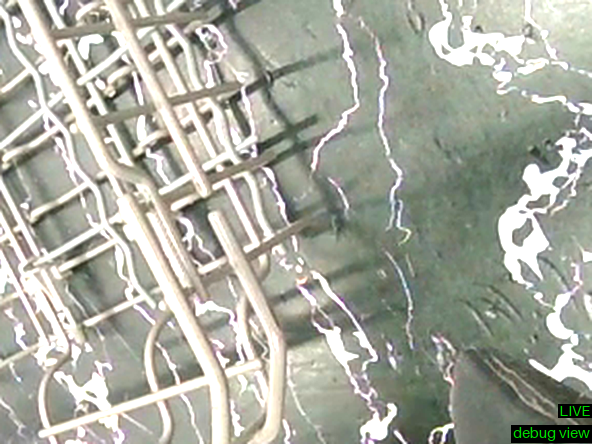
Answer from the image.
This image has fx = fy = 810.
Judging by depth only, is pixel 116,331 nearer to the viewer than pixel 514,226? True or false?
False
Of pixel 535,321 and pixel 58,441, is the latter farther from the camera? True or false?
True
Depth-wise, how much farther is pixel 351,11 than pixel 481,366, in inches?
6.2 in
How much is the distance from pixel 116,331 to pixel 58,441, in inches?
3.8 in
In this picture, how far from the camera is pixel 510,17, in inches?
10.5 in
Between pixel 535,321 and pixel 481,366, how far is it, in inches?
6.6 in
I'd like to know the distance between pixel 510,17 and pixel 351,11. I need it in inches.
2.2 in
